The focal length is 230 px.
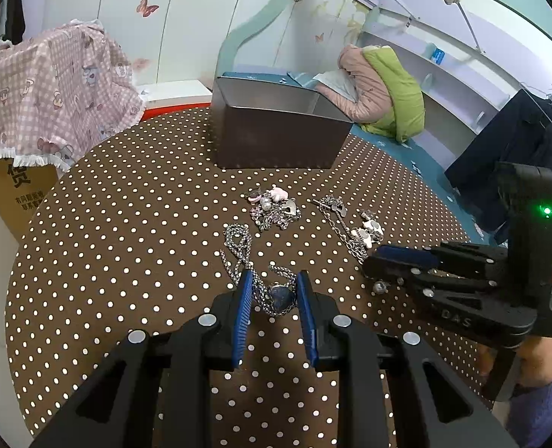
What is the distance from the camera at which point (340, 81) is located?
4.015ft

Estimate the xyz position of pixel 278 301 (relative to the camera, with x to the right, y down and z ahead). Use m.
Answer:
(0.001, 0.042, 0.121)

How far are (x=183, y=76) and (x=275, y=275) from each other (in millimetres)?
1464

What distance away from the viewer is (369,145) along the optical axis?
37.4 cm

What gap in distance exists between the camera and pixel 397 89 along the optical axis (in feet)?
3.401

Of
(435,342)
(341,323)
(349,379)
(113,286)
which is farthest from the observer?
(435,342)

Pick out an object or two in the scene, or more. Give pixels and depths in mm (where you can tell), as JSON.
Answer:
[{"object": "pink checked cloth", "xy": [46, 87]}, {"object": "dotted tablecloth", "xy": [122, 240], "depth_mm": 145}]

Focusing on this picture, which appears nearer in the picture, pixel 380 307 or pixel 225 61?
pixel 380 307

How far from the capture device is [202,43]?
3.330ft

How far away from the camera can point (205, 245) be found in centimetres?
16.5

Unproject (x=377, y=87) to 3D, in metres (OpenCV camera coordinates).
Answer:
(0.578, -0.766, 1.058)

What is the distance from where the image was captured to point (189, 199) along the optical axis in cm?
18.8

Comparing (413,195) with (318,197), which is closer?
(318,197)

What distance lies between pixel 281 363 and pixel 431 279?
110mm

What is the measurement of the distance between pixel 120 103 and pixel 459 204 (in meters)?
1.836

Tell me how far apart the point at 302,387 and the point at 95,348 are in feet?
0.426

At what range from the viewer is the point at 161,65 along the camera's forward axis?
999 mm

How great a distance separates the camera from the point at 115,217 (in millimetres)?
155
